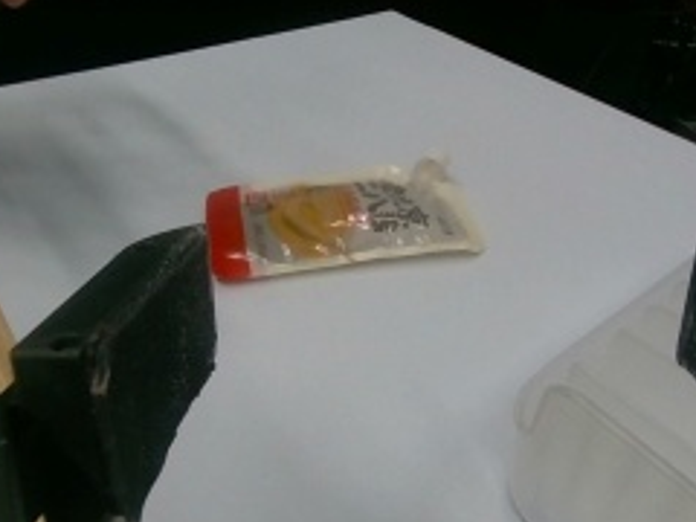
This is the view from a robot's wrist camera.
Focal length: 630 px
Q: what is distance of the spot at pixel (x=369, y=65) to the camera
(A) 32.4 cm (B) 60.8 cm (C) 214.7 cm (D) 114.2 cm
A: B
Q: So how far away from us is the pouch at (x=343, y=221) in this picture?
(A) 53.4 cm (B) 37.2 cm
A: B
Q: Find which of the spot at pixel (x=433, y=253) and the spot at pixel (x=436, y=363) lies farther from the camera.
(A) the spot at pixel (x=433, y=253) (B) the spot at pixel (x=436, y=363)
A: A
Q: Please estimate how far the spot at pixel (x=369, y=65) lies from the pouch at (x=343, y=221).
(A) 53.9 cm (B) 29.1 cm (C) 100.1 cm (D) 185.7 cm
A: B
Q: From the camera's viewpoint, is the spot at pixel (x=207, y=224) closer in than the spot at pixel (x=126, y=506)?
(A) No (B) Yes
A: A
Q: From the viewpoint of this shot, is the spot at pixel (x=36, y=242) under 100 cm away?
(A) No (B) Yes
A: B
